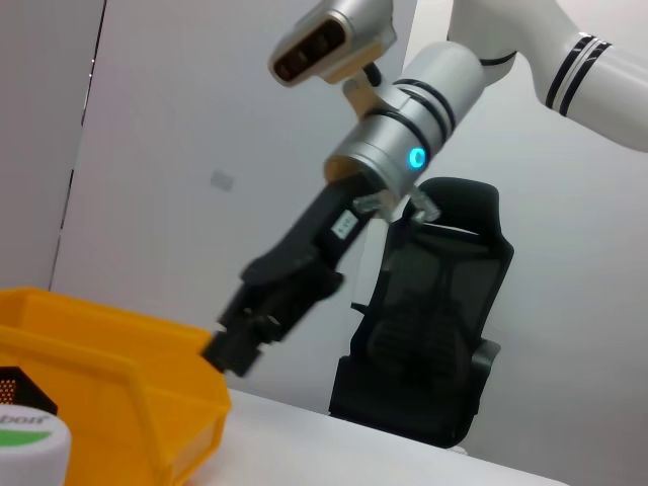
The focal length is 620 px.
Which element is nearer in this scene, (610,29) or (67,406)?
(67,406)

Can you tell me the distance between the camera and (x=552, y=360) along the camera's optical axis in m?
2.437

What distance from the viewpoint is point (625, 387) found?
2.423 m

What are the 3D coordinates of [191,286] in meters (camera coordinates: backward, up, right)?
(-0.827, -0.054, -0.167)

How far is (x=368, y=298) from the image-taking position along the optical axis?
2.602 m

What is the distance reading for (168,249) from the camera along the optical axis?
82.7 cm

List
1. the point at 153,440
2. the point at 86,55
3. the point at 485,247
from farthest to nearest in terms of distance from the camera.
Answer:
1. the point at 485,247
2. the point at 86,55
3. the point at 153,440

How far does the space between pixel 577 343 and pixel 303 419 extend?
1.985m

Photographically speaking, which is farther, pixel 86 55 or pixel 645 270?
pixel 645 270

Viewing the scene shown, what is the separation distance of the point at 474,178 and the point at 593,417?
104.8 cm

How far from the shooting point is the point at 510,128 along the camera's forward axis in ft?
7.853

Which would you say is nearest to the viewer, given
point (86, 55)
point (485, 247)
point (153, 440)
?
point (153, 440)

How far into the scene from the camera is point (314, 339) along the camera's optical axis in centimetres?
82.0

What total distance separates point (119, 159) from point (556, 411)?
216.3 centimetres

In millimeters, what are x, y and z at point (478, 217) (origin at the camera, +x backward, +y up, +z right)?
(-2292, 107, 600)

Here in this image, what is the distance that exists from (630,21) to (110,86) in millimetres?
2164

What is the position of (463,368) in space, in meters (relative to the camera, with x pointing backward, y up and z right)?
(-2.246, -0.444, 0.532)

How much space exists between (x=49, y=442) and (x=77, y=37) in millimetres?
732

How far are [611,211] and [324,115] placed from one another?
193.3 centimetres

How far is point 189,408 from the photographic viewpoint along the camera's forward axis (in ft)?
1.775

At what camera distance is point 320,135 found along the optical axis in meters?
0.803

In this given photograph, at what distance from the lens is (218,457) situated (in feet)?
1.916

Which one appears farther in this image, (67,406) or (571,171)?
(571,171)
